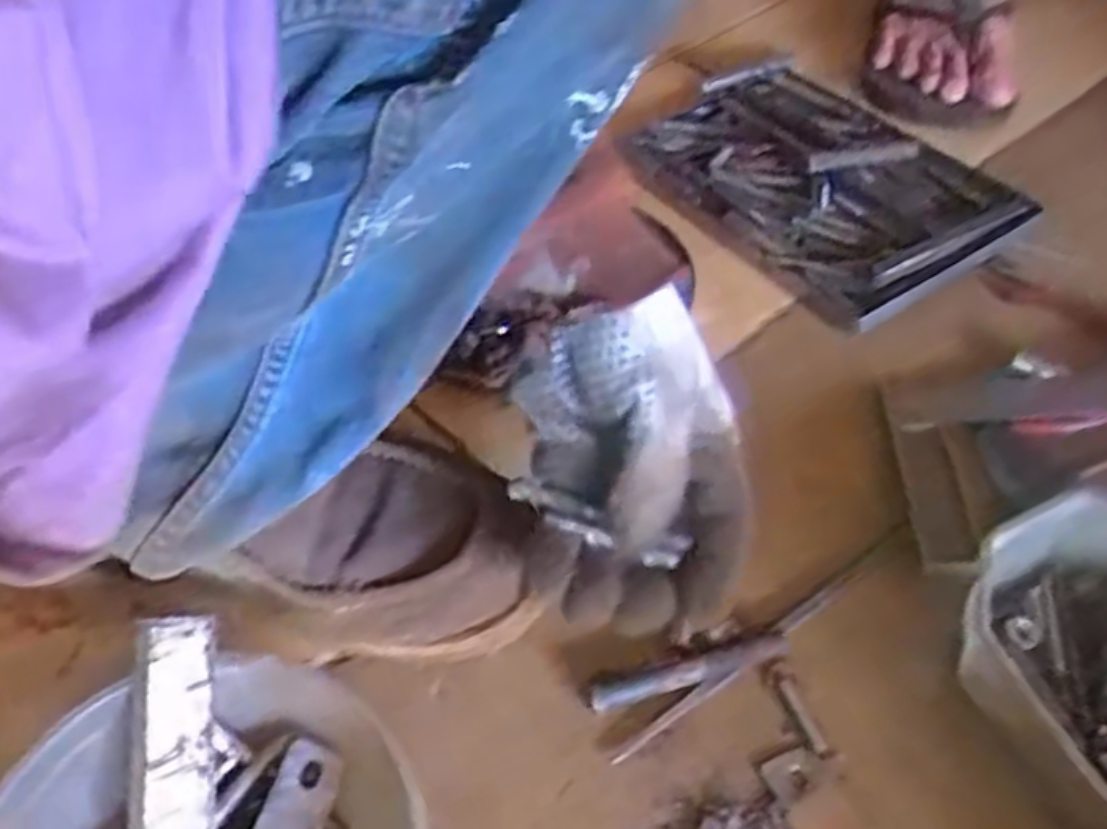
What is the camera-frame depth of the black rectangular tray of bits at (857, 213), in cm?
67.9
